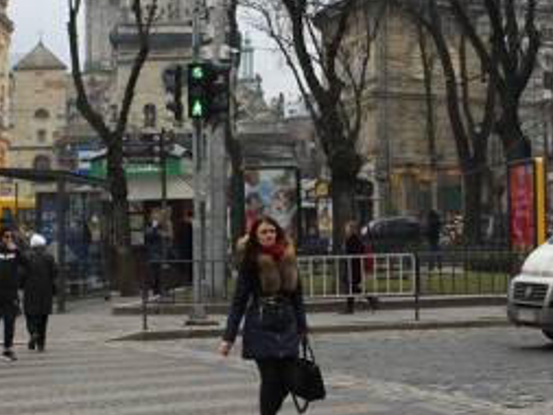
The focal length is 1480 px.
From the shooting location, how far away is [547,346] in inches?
743

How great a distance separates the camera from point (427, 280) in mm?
25466

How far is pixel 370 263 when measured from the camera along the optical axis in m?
24.6

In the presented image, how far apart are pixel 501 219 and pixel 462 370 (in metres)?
21.7

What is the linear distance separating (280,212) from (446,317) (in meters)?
10.1

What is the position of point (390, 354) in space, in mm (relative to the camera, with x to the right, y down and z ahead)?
(1376, 1784, 18000)

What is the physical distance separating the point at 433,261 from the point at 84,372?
10.6m

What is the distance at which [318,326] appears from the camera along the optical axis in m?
22.0

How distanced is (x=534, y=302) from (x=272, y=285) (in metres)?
8.05

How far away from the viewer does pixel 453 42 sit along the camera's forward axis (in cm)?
7439

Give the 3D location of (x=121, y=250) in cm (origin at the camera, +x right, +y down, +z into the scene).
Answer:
(-335, 92, 3196)

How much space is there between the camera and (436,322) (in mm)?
22700

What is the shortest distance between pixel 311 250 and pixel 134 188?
920 cm

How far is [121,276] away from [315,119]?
44.6 ft

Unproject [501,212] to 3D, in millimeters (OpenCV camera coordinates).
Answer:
(5734, 135, 37745)

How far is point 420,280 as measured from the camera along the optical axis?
81.2 feet

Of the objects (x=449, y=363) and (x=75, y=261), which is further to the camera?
(x=75, y=261)

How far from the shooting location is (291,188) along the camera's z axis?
3320 centimetres

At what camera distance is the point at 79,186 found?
3337cm
